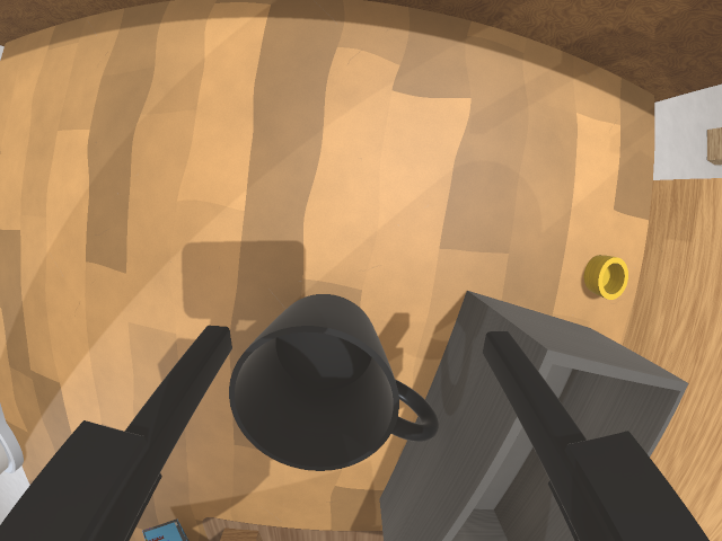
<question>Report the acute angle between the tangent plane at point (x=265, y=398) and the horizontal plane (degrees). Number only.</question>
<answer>86</answer>
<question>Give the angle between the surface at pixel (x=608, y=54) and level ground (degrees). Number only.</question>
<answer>90</answer>
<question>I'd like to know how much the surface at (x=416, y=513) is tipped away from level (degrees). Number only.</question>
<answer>90</answer>
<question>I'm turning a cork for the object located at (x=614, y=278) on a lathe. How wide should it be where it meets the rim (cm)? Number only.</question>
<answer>2.3</answer>
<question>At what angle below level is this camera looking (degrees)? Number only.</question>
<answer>80</answer>
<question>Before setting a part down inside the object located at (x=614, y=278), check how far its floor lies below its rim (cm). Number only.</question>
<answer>1.7</answer>
